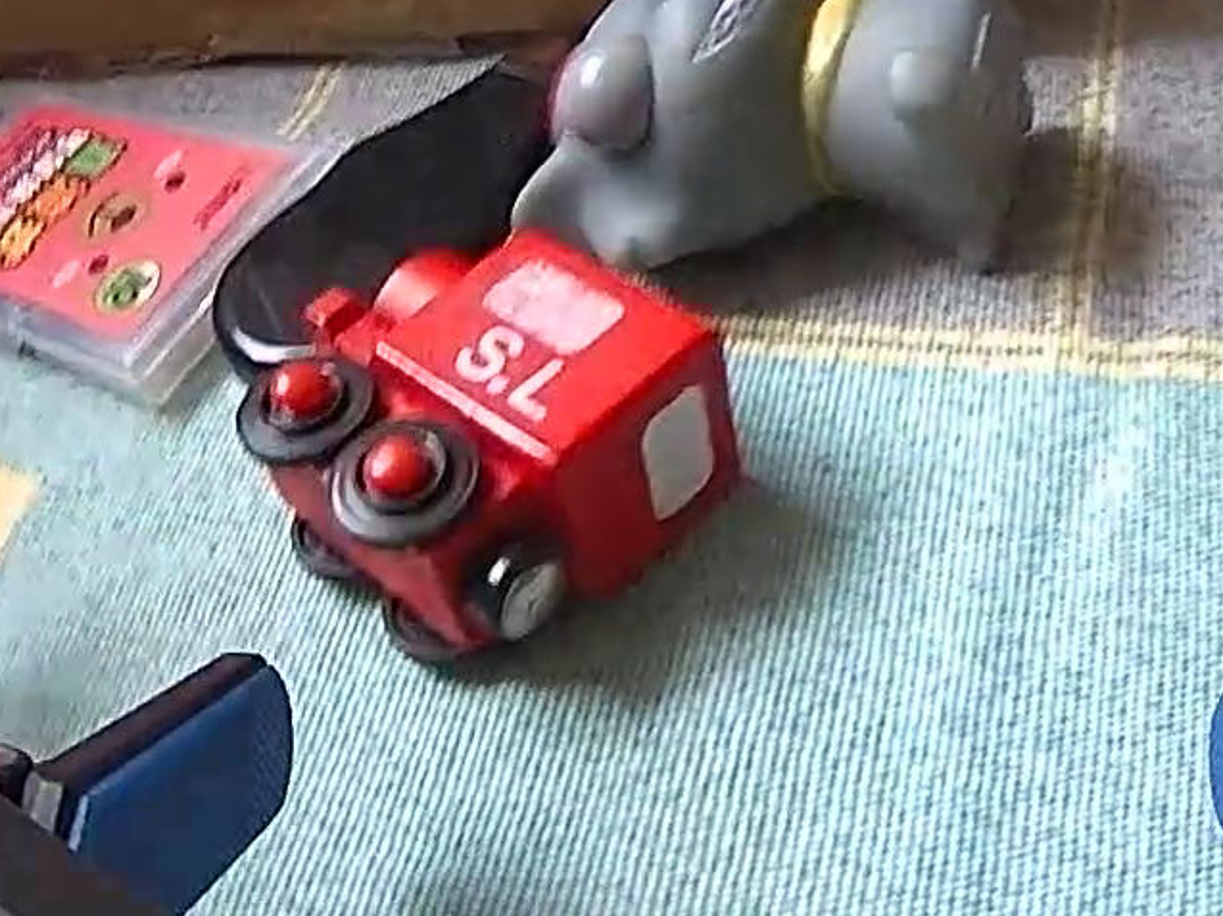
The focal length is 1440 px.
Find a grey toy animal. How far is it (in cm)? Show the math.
Position in the image: (724, 98)
Edge pixels: (556, 91), (1024, 85)
Size in pixels = sqrt((1024 - 556)**2 + (91 - 85)**2) = 468 px
Physical size ~ 6.6 cm
Depth = focal length * physical size / size in pixels = 1440 * 6.6 / 468 = 20.3 cm
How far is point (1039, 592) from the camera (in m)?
0.172
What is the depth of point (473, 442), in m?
0.165
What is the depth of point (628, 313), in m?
0.176
